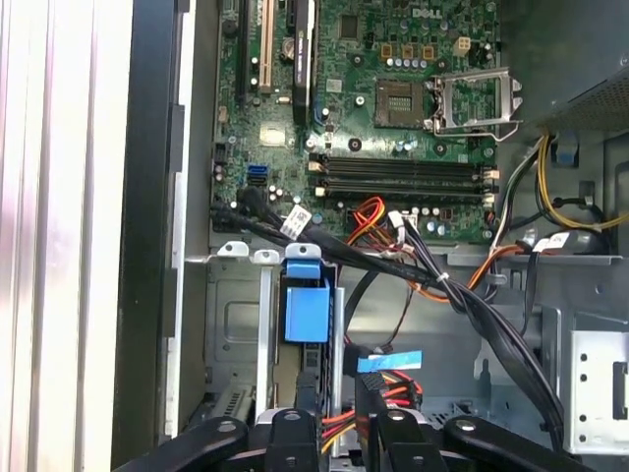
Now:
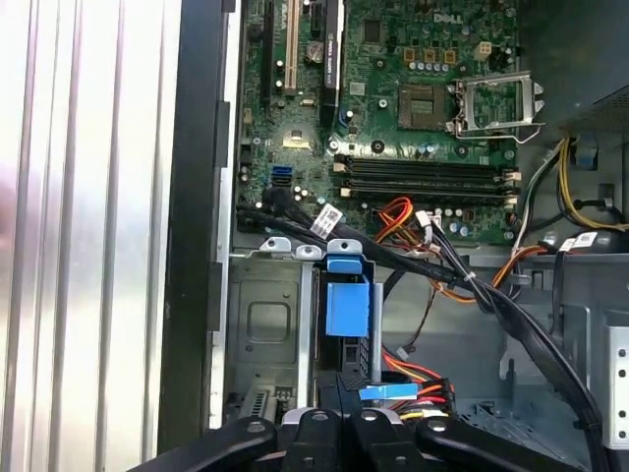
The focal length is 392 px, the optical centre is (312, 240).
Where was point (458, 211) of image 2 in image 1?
[435, 210]
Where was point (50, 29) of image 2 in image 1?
[22, 26]
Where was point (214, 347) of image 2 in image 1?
[169, 353]
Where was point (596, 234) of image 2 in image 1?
[568, 235]
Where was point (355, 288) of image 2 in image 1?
[314, 293]
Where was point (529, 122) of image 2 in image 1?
[507, 119]
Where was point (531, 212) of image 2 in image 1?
[510, 211]
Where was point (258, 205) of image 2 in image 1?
[233, 204]
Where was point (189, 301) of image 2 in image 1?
[142, 308]
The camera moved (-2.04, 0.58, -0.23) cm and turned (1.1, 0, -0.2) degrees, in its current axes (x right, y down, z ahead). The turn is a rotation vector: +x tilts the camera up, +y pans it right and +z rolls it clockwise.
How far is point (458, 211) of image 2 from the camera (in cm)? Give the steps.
Match in image 1: (435, 210)
Lens distortion: small
With the camera's turn undone = (435, 210) rotated by (-1.1, 0, 0.2) degrees = (435, 218)
Shift in x = 435 − 458 = -23 px
Pixels from centre = 435 − 312 = 123 px
Depth = (focal length × move right − pixels from centre × move ahead) / shift = (392 × (-2.04) − 123 × (-0.23)) / (-23) = (-799.68 − (-28.29)) / (-23) = -771.39 / (-23) = 33.5 cm
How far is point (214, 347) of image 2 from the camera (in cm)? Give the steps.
Match in image 1: (169, 353)
Lens distortion: small
With the camera's turn undone = (169, 353) rotated by (-1.1, 0, 0.2) degrees = (168, 361)
Shift in x = 168 − 214 = -46 px
Pixels from centre = 168 − 312 = -144 px
Depth = (focal length × move right − pixels from centre × move ahead) / shift = (392 × (-2.04) − (-144) × (-0.23)) / (-46) = (-799.68 − 33.12) / (-46) = -832.8 / (-46) = 18.1 cm
